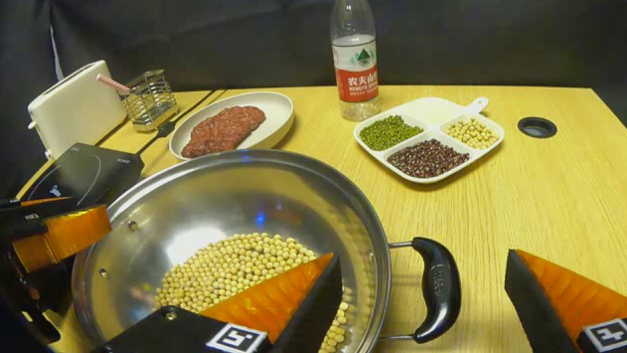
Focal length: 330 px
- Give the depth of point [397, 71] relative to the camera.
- 20.0 inches
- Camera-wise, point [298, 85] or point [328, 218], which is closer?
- Point [328, 218]
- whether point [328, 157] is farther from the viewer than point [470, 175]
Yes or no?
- Yes
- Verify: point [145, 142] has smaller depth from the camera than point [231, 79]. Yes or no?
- Yes
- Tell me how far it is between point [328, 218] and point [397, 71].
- 14.8 inches
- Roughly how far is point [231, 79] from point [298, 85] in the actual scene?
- 6.7 inches
